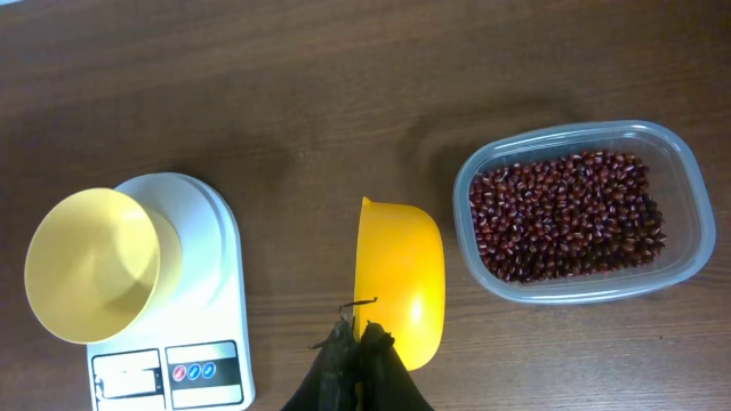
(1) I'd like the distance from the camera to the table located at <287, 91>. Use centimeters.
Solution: 38.4 centimeters
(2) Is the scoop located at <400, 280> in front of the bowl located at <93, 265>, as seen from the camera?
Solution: yes
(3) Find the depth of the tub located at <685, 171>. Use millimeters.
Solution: 248 millimeters
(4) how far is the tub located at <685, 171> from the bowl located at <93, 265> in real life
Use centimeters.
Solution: 47.5 centimeters
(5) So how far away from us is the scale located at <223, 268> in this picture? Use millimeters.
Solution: 328 millimeters
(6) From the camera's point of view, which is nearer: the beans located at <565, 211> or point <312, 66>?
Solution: the beans located at <565, 211>
